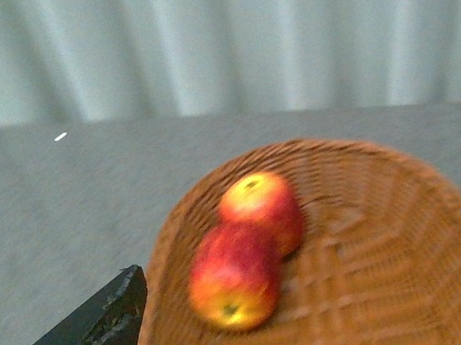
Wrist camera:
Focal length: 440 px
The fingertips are 21.0cm off the work surface.
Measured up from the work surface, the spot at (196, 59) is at 6.7cm.
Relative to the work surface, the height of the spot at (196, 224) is 5.1cm.
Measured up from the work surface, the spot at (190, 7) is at 13.6cm.
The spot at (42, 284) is 0.0cm above the work surface.
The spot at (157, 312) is 5.8cm above the work surface.
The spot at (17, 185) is 0.0cm above the work surface.
